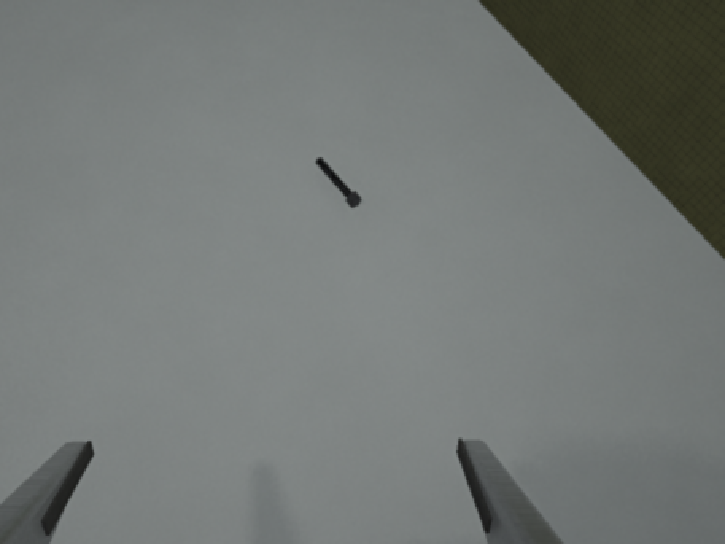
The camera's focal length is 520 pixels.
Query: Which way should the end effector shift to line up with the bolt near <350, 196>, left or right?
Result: It's right for the bolt near <350, 196>.
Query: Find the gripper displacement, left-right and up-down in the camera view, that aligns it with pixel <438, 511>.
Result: Approximately 6.0 cm to the right and 8.1 cm down.
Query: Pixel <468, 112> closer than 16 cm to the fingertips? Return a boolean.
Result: false
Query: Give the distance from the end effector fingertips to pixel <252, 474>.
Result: Around 9.7 cm to pixel <252, 474>.
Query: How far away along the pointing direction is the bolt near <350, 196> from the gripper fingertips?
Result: Something like 18.1 cm.
